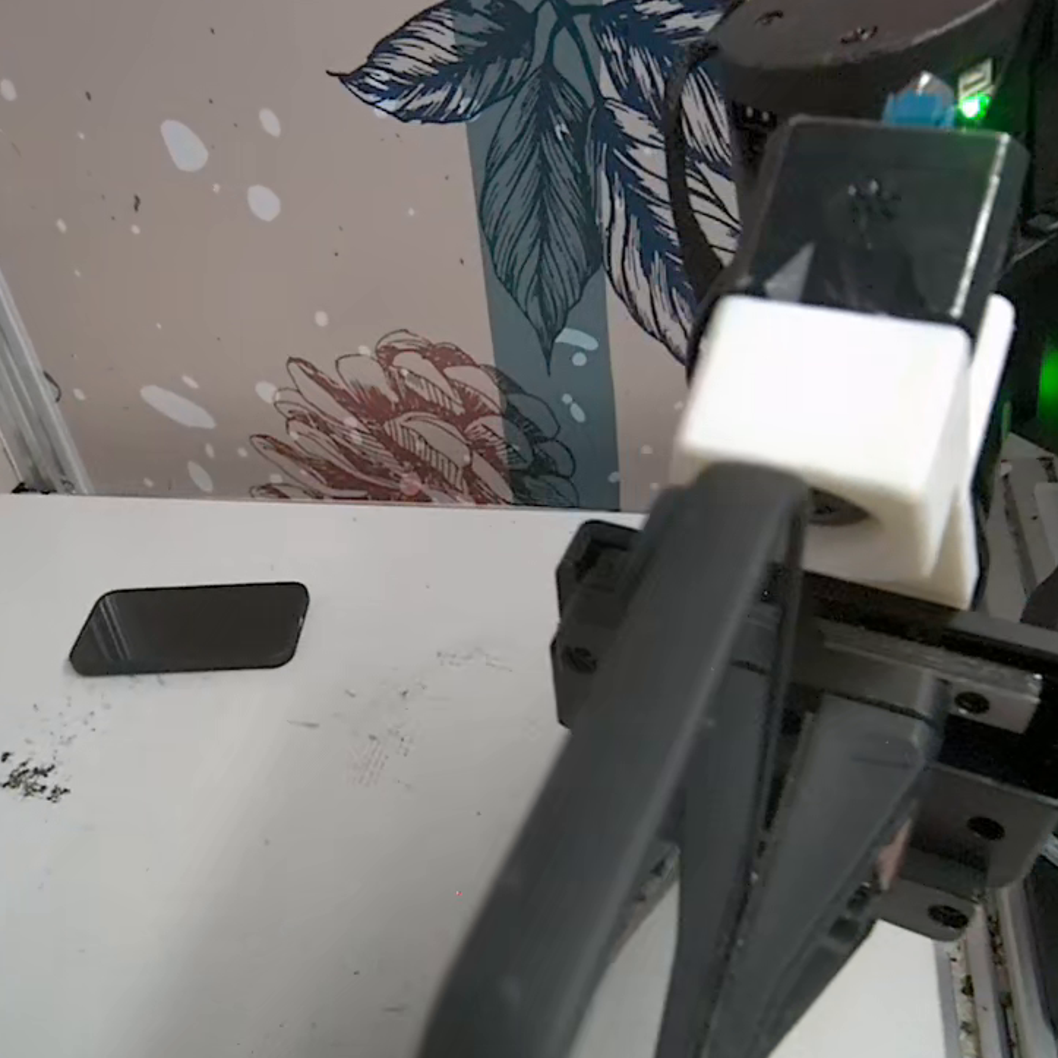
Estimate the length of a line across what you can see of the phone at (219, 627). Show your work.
Physical size: about 15.3 cm
Edges: (78, 634), (303, 623)
Apparent size = sqrt((303 - 78)^2 + (634 - 623)^2) = 225 px
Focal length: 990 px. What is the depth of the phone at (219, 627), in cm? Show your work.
Distance from the camera = focal length * physical size / apparent size = 990 * 15.3 / 225 = 67.3 cm
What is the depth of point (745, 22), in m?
0.206
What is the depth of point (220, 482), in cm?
86.3
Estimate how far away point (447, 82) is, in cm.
60.3
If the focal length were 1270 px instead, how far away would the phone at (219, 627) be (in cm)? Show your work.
Distance from the camera = focal length * physical size / apparent size = 1270 * 15.3 / 225 = 86.4 cm
